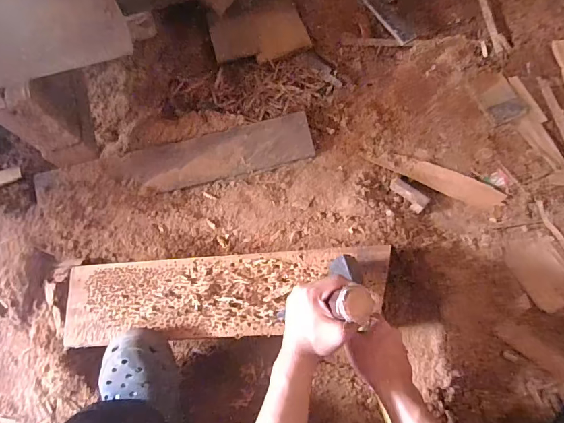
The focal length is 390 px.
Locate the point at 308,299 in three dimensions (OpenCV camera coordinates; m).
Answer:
(0.030, 0.097, 0.430)

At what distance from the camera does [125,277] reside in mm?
614

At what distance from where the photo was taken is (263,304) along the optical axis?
0.59m

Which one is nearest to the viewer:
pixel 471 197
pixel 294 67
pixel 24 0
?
pixel 24 0

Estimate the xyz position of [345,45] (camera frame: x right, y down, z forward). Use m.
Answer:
(0.129, -0.337, 0.794)

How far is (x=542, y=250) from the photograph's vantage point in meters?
0.67

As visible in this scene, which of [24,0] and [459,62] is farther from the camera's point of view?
[459,62]

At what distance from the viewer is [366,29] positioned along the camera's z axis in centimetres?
79.6

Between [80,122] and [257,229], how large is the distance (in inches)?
12.39

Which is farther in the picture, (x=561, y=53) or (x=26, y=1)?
(x=561, y=53)

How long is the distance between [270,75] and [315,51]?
0.363 feet

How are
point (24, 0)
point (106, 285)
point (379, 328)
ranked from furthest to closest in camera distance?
point (106, 285) → point (379, 328) → point (24, 0)

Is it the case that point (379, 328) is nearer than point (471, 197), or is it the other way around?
point (379, 328)

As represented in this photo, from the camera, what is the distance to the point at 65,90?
0.54 m

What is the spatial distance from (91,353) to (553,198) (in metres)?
0.82

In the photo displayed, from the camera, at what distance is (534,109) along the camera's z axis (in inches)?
28.83

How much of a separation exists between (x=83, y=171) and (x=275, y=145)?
338 mm

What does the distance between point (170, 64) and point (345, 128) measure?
0.36m

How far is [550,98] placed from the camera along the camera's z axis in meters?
0.74

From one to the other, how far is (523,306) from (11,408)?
33.37 inches

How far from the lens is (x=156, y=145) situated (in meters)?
0.70

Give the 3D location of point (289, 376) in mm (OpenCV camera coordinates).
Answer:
(8, 170, 403)

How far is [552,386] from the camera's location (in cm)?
63.7
